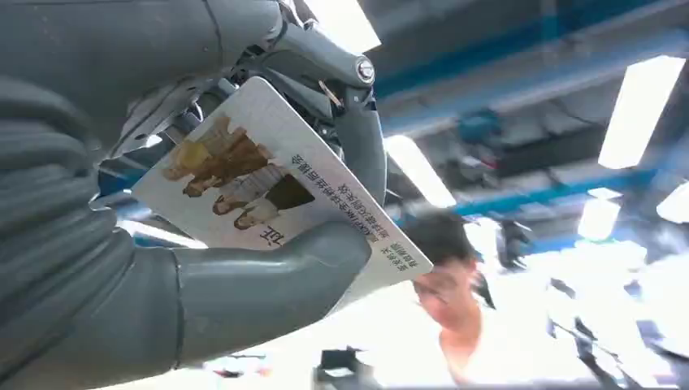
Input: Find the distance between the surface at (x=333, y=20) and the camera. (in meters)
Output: 1.41 m
